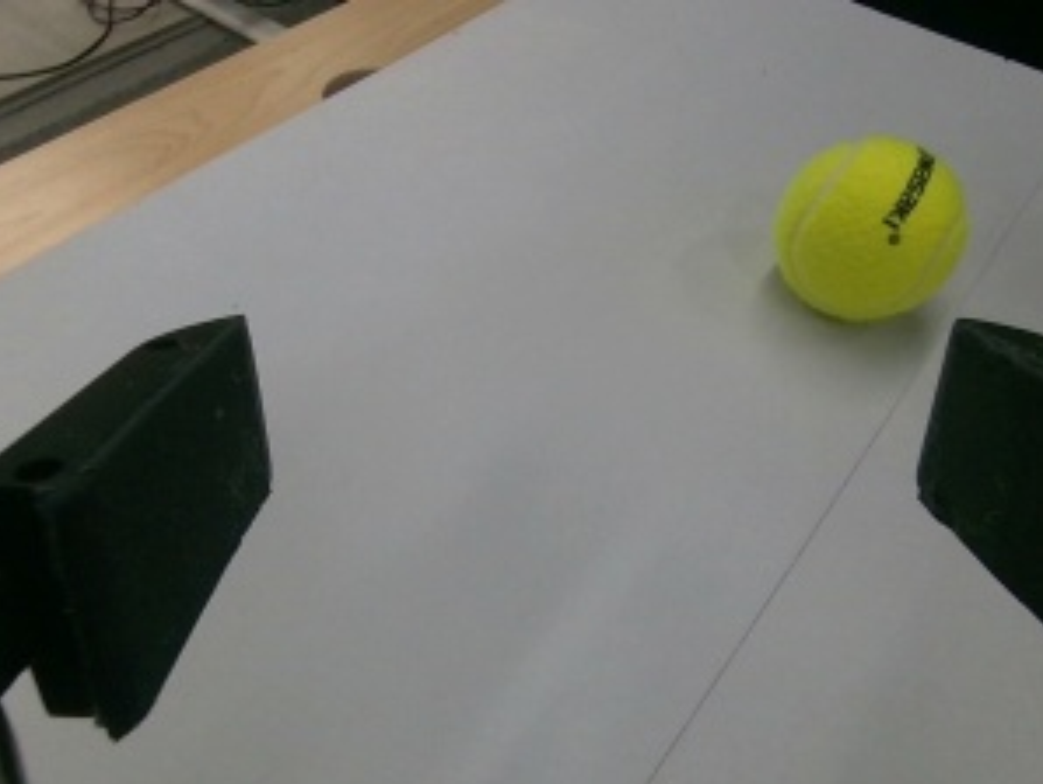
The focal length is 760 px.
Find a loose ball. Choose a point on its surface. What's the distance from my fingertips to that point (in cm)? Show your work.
Where the fingertips would meet: at (578, 386), depth ≈ 10.8 cm
Loose ball: at (869, 229), depth ≈ 25.7 cm
Ahead = object depth - fingertip depth = 25.7 - 10.8 = 14.9 cm
Right of the fingertips ≈ 10.5 cm
Down from the fingertips ≈ -6.0 cm
Total distance = √(ahead² + right² + down²) = √(14.9² + 10.5² + (-6.0)²) = 19.2 cm
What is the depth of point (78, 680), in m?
0.07
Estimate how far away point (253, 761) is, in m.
0.19
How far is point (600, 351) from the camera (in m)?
0.28
